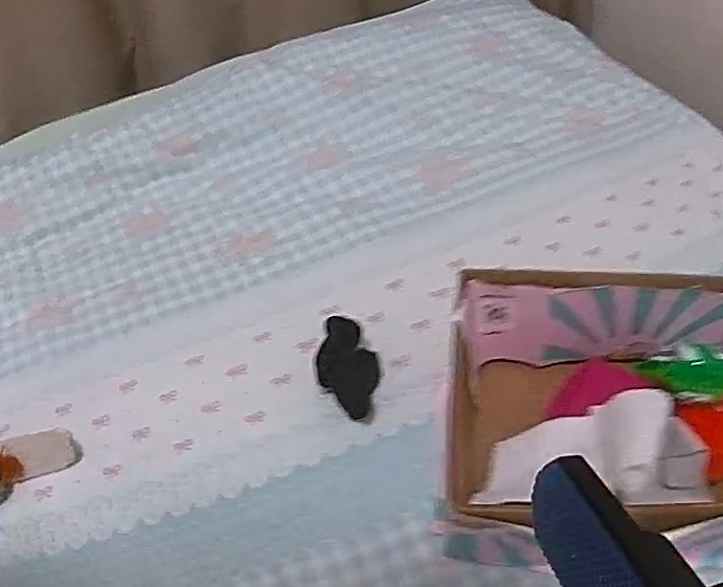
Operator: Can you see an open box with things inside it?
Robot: Yes, on the right.
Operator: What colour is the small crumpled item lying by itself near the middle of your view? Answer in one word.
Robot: Black
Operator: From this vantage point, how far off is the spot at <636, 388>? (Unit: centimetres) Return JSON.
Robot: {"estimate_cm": 42.5}
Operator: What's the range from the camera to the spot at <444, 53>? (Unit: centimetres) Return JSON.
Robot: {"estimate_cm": 74.3}
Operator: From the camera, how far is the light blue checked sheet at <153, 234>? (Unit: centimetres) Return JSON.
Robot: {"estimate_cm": 62.6}
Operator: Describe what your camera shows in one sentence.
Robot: A crumpled black item lies on a pale blue and white patterned fabric, beside an open cardboard box holding white, pink, green and red items, with part of a dark blue and black gripper finger in front of the box and a beige object at the left edge.
